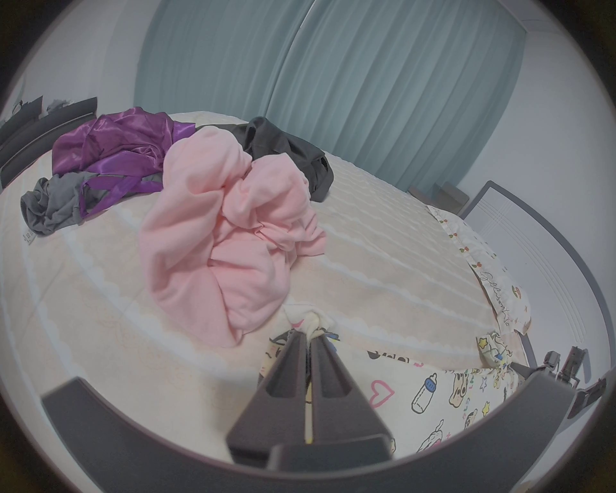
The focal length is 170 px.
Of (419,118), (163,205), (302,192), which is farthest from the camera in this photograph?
(419,118)

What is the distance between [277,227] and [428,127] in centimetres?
147.1

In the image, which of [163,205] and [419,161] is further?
[419,161]

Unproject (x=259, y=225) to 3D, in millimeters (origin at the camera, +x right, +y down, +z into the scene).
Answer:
(-37, -16, 128)

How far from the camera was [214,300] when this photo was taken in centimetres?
9.1

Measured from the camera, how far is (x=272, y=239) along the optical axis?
0.425ft

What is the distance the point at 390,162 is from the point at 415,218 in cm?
78.6

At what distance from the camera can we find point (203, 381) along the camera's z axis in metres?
0.082

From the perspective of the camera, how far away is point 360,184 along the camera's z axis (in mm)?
590

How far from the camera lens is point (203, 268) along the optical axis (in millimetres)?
99

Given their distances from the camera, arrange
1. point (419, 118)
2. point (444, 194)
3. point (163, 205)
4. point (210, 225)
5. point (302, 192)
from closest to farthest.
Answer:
point (163, 205) → point (210, 225) → point (302, 192) → point (419, 118) → point (444, 194)

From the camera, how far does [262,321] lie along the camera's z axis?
116 millimetres

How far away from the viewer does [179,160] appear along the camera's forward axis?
0.084 m

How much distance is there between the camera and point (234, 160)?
0.105 metres

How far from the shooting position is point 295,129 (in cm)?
105.5

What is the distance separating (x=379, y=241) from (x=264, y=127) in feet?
0.919

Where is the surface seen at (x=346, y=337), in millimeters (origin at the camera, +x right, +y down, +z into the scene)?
(40, 90, 149)

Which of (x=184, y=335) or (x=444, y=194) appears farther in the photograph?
(x=444, y=194)

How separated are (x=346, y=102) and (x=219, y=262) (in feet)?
4.300

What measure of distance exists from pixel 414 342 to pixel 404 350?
2.7 cm

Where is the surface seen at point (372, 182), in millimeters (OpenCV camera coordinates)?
(316, -310, 739)

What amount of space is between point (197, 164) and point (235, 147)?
0.122ft

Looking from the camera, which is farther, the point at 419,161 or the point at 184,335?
the point at 419,161
